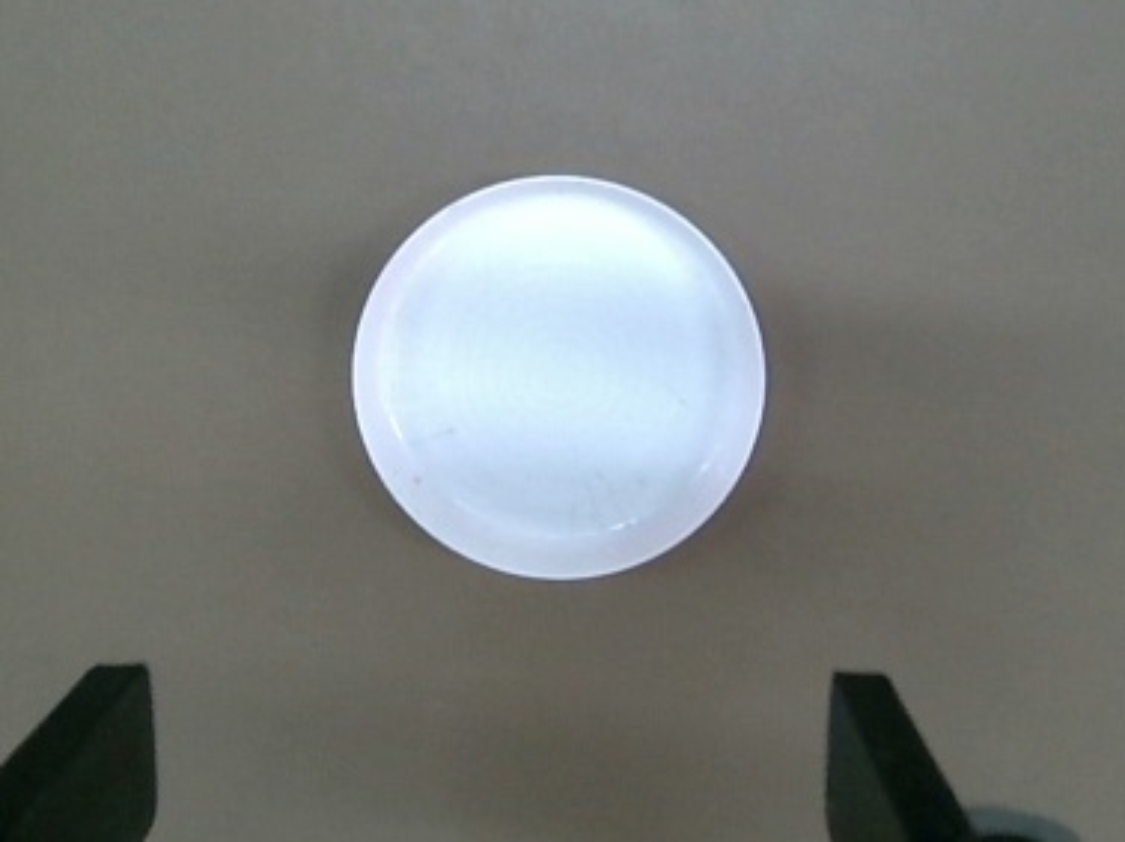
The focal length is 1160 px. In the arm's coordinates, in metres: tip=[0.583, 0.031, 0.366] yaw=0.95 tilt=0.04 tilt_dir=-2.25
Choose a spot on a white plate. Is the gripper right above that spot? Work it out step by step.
White plate: at (561, 343)
Going straight down, the gripper lands at: (582, 320)
Error right in the image ≈ -0.010 m
Error up in the image ≈ -0.011 m
Image right, in the arm's axes = (cos(yaw), sin(yaw)) = (cos(0.95), sin(0.95)) = (0.582, 0.813)
Image up, in the arm's axes = (-sin(yaw), cos(yaw)) = (-0.813, 0.582)
Move = error right × image right + error up × image up = -0.010 × (0.582, 0.813) + (-0.011) × (-0.813, 0.582) = (0.003, -0.015) m
Goal = tip + move = (0.583, 0.031) + (0.003, -0.015) = (0.586, 0.016) m
Length of the move = √(0.003² + (-0.015)²) = 0.015 m
Lined up (within 0.02 m)? 0.015 < 0.02, so yes
